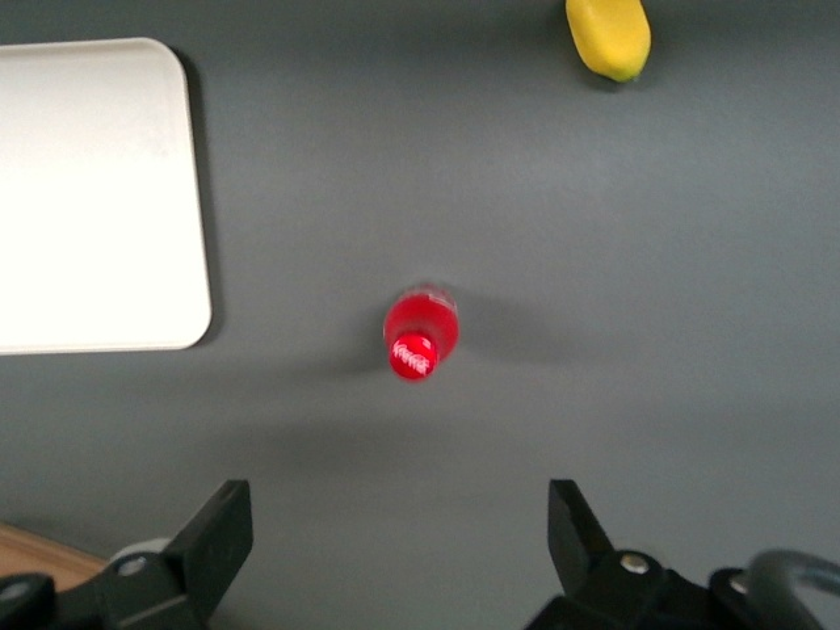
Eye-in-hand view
Sideways distance, fingertips to the bottle located at x=421, y=322?
right: 6 mm

From this vantage point, how far off is the bottle located at x=421, y=322?
312 mm

Along the gripper's own up/down axis, how far is the bottle located at x=421, y=322 from the gripper's pointing line?
up: 29 mm

